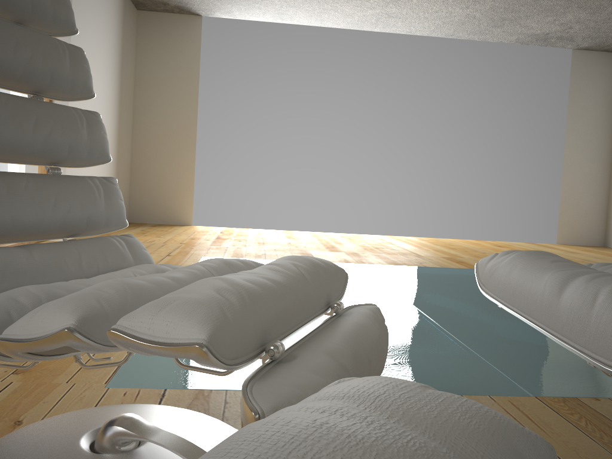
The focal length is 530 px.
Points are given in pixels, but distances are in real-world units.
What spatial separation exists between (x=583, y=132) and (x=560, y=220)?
114cm

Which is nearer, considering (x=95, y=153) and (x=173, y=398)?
(x=95, y=153)

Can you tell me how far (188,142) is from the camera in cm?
622

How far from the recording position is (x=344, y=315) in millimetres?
928

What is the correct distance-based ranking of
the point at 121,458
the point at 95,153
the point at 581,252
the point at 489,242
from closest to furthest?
the point at 121,458 < the point at 95,153 < the point at 581,252 < the point at 489,242

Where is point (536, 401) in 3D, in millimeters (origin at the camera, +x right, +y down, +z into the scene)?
(599, 490, 1378)

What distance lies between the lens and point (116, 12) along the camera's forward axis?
17.2ft

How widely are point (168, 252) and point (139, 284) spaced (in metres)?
3.18

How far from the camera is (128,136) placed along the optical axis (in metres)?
5.98

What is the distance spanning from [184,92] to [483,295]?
4497 millimetres

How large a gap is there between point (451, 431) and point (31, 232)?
37.8 inches

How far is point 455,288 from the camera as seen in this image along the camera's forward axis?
3025 millimetres

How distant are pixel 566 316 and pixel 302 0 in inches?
211

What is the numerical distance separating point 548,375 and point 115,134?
4.86 meters

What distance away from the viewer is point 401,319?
7.21ft

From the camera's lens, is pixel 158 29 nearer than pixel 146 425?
No

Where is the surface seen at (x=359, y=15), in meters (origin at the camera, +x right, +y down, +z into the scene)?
(0.59, -2.17, 5.81)

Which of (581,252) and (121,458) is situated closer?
(121,458)

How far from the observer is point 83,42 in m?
4.33

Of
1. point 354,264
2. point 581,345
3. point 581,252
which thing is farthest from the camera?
point 581,252

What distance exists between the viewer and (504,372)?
1.60 metres

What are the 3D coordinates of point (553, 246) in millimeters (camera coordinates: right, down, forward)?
(2969, 395, 6349)

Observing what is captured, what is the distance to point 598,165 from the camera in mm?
6722
